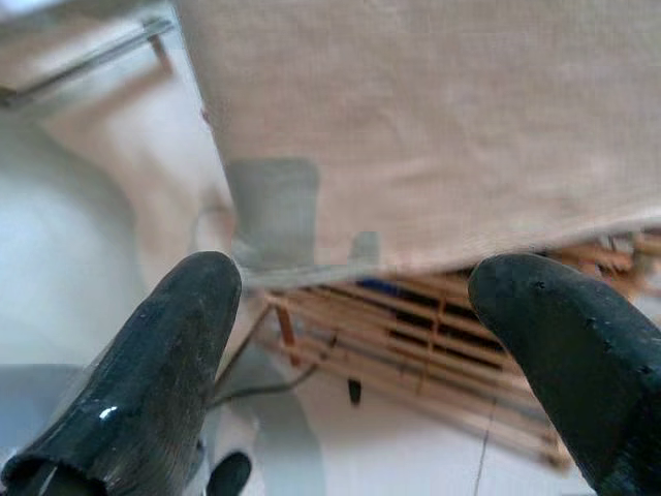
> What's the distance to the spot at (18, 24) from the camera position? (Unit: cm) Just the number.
35.1
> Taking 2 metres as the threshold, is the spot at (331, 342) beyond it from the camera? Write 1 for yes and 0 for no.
0
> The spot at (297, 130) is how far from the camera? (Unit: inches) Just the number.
8.2
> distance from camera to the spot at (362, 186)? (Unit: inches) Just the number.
8.9
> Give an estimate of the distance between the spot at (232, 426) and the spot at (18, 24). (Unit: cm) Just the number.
73.3
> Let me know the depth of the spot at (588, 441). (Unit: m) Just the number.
0.069
